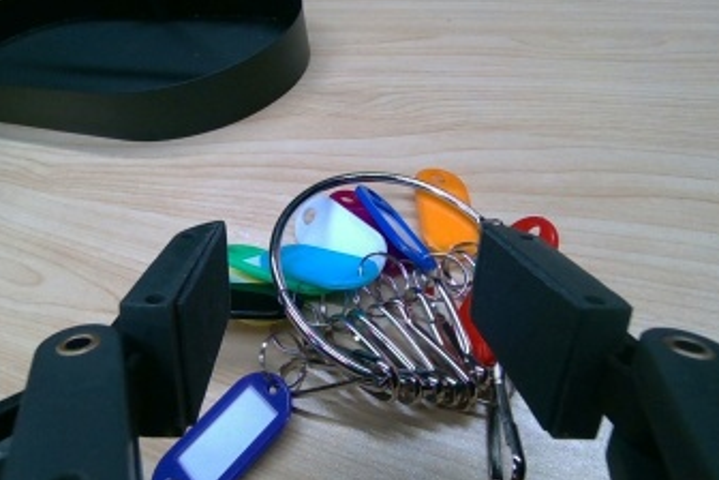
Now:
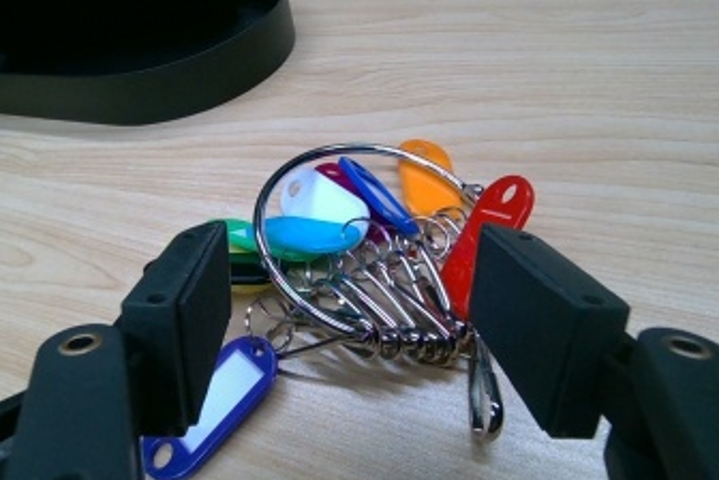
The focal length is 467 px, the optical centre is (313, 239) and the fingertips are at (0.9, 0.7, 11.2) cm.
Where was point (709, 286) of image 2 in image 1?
out of view
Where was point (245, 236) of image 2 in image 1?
[258, 265]
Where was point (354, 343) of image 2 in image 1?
[372, 387]
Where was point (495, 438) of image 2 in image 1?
out of view
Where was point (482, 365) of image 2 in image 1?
[503, 414]
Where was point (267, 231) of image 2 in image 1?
[283, 261]
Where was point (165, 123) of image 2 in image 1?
[178, 140]
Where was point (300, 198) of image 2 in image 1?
[315, 226]
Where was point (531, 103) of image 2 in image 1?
[550, 134]
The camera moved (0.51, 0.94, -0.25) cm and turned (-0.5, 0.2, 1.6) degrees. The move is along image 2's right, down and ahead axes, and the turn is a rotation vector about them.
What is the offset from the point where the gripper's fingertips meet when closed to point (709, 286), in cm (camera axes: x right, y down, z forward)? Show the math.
Same point in image 1: out of view, so can't triangulate
Depth ≈ 13.8 cm
Right of the camera = (x - centre x) × depth / focal length = (709 - 313) × 13.8 / 467 = 11.7 cm
Down from the camera = (y - centre y) × depth / focal length = (286 - 239) × 13.8 / 467 = 1.4 cm
From the fingertips = (right, down, depth) - fingertips = (11.7, 1.4, 13.8) - (0.9, 0.7, 11.2) = (10.8, 0.7, 2.6) cm
Between the fingers? no
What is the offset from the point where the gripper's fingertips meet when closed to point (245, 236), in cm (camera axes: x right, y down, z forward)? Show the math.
Same point in image 1: (258, 265)
Lens distortion: small
With the camera's turn undone = (258, 265) rotated by (0.5, -0.2, -1.6) degrees = (257, 262)
Shift in y = 262 - 236 = 26 px
Pixels from centre = 262 - 239 = 23 px
Depth = (focal length × move down - pixels from centre × move ahead) / shift = (467 × 0.94 - 23 × (-0.25)) / 26 = (438.98 - (-5.75)) / 26 = 444.73 / 26 = 17.1 cm
Right of the camera = (x - centre x) × depth / focal length = (245 - 313) × 17.1 / 467 = -2.5 cm
Down from the camera = (y - centre y) × depth / focal length = (236 - 239) × 17.1 / 467 = -0.1 cm
From the fingertips = (right, down, depth) - fingertips = (-2.5, -0.1, 17.1) - (0.9, 0.7, 11.2) = (-3.4, -0.8, 5.9) cm
Between the fingers? no
